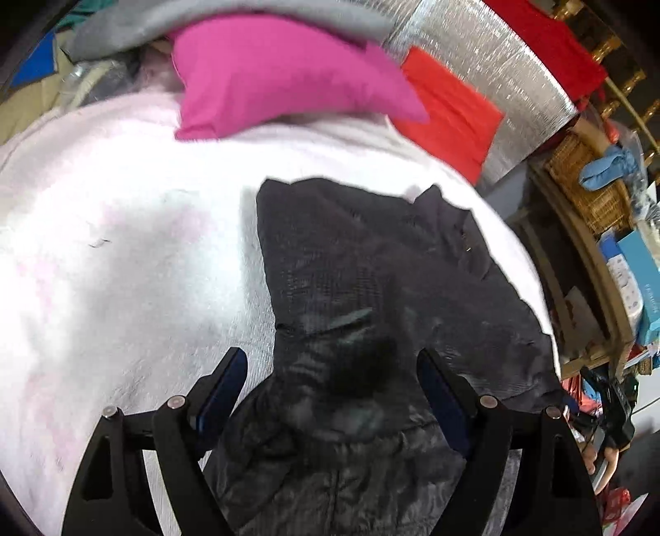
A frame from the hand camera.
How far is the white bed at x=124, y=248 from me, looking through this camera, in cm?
Close to 14.7 centimeters.

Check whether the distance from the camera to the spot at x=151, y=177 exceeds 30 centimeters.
No.

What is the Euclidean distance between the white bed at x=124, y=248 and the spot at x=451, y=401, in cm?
22.3 centimeters

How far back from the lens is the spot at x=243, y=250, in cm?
The spot at x=243, y=250 sits about 19.4 centimeters away.

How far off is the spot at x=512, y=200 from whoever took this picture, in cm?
91.9 centimeters.

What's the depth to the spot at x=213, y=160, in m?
Roughly 0.222 meters from the viewpoint.

